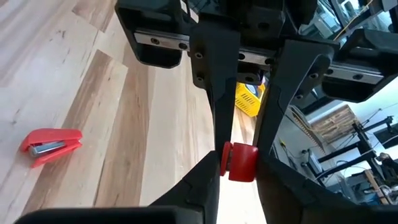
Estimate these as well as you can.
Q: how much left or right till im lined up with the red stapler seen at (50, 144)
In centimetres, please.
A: That's 14.5 cm left.
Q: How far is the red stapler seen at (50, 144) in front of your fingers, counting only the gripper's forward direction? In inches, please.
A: 2.3 in in the pointing direction.
